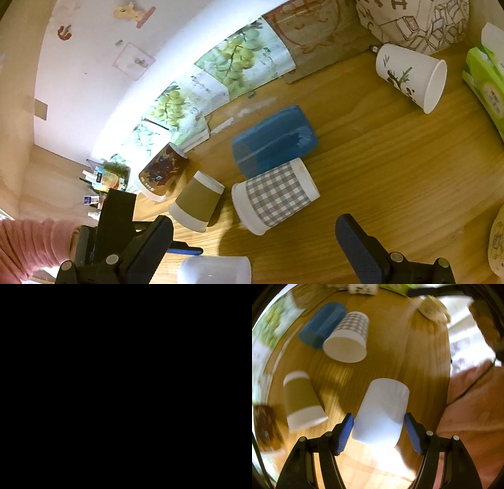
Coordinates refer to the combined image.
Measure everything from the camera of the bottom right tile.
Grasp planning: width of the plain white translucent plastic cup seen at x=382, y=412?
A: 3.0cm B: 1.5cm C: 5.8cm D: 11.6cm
C: 5.8cm

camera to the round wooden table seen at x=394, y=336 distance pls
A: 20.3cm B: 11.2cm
A: 20.3cm

